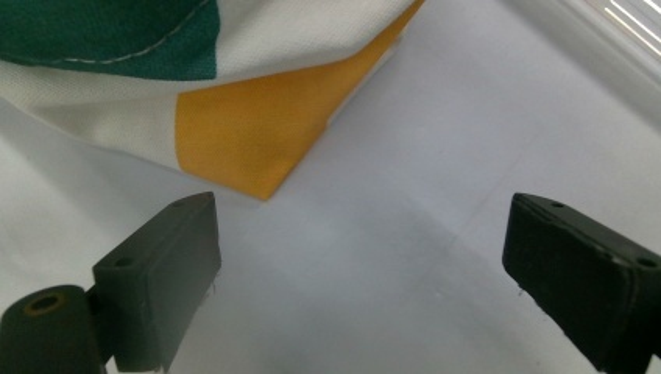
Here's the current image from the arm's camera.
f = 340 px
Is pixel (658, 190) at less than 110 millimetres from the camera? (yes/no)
no
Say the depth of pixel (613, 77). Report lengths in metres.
0.145 metres
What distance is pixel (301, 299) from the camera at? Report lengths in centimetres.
14.2 centimetres
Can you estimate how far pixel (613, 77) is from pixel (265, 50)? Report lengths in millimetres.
150 millimetres
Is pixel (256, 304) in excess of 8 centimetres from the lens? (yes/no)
yes
